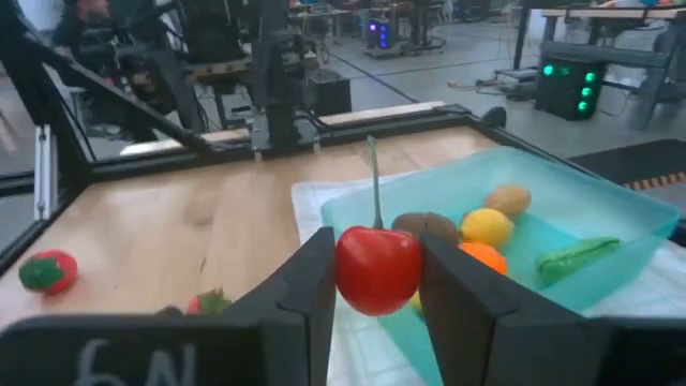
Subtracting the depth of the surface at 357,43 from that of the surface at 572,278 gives -5.7 m.
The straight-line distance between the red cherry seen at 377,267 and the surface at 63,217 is 0.6 m.
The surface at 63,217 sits 0.5 m from the camera.
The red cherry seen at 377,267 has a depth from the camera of 0.1 m.
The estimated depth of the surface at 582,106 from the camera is 2.8 m.
